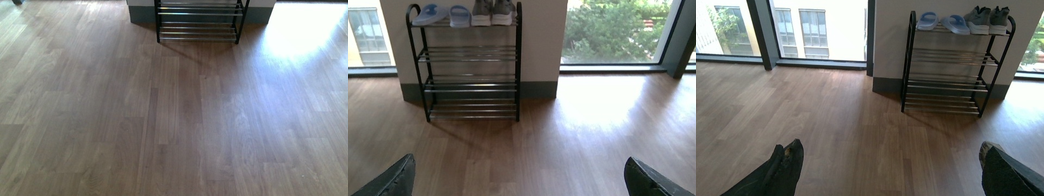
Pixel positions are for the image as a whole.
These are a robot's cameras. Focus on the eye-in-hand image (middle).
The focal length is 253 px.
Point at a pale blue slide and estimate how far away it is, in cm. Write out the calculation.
Location: (429, 14)
Opposite edges: (412, 20), (447, 7)
Apparent span = √((447 − 412)² + (20 − 7)²) = 37 px
Physical span ≈ 18.0 cm
Distance from the camera = focal length × physical span ÷ apparent span = 253 × 18.0 ÷ 37 = 123.1 cm
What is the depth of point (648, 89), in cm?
159.2
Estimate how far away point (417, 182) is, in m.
1.004
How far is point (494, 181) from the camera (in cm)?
100.5
